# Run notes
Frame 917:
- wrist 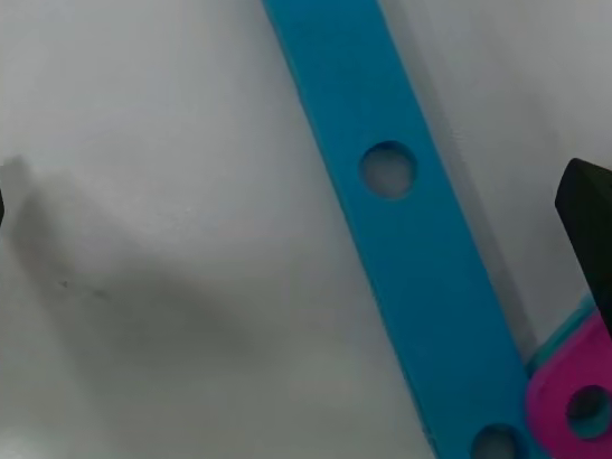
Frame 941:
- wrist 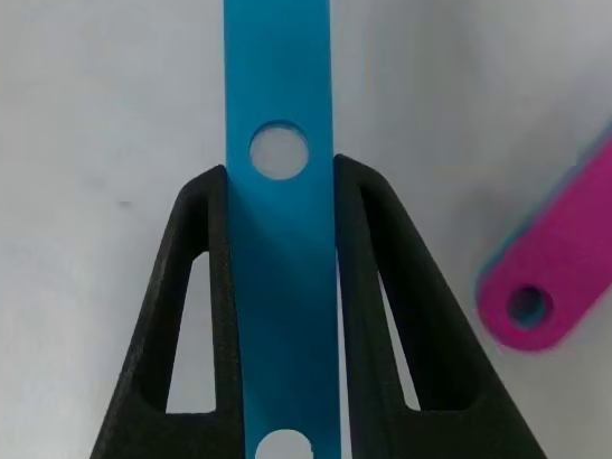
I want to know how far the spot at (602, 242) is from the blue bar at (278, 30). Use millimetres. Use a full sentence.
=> A string stretched from the spot at (602, 242) to the blue bar at (278, 30) would measure 80 mm.
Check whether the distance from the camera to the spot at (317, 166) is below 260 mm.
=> yes
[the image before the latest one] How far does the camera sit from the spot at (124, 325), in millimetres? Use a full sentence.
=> The photo places the spot at (124, 325) at a depth of 129 mm.
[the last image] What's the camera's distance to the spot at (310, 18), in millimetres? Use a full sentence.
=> The depth of the spot at (310, 18) is 131 mm.
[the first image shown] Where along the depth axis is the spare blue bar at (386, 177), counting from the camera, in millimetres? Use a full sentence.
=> Looking through the camera, the spare blue bar at (386, 177) is about 132 mm away.
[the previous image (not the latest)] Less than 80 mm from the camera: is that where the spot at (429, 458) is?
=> no
